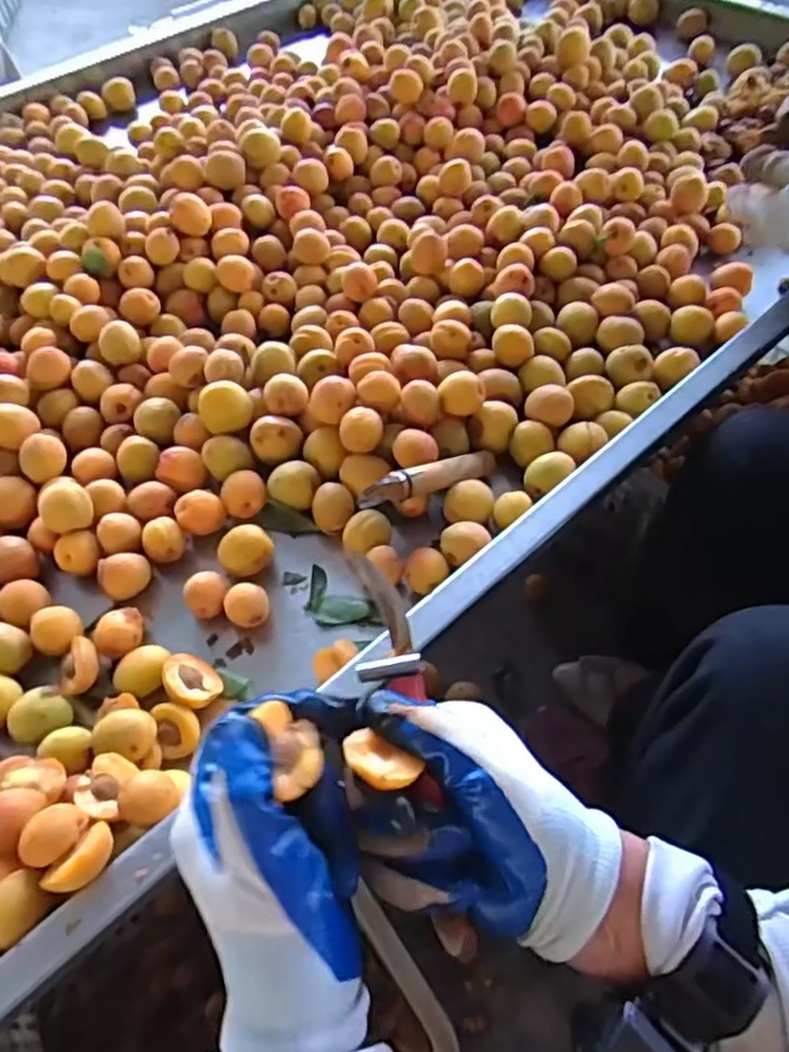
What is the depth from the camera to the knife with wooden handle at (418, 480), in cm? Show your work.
Edge pixels: (358, 498), (495, 459)
Real size across the line of sight ~ 11.6 cm
Size in the image = sqrt((495 - 358)**2 + (498 - 459)**2) = 142 px
Focal length ~ 720 px
Depth = focal length * real size / size in the image = 720 * 11.6 / 142 = 58.8 cm
